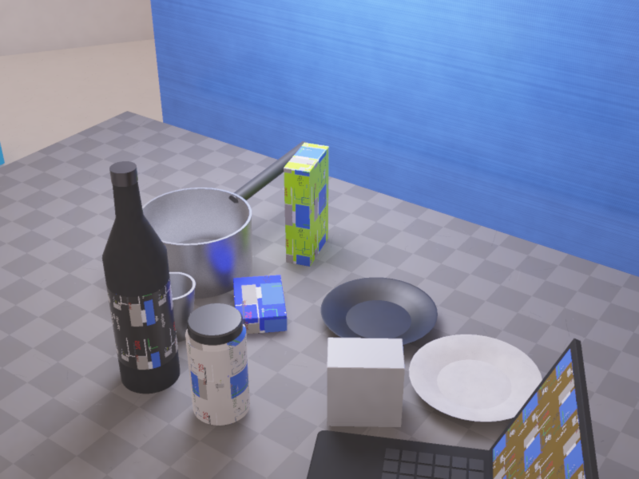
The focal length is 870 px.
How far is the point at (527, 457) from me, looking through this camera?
88 cm.

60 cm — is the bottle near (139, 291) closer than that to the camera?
No.

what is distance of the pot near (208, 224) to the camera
139 cm.

